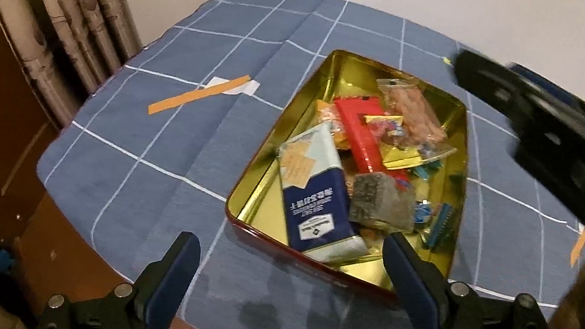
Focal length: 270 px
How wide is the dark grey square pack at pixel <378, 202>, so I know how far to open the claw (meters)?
I'd say 0.040m.

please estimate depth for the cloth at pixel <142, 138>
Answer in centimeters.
Roughly 27.5cm from the viewpoint.

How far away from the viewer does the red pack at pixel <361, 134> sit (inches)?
9.3in from the camera.

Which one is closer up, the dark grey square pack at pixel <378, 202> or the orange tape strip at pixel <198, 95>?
It's the dark grey square pack.

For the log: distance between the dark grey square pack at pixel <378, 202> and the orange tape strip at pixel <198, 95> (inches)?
About 10.0in.

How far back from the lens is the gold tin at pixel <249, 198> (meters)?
Around 0.234m.

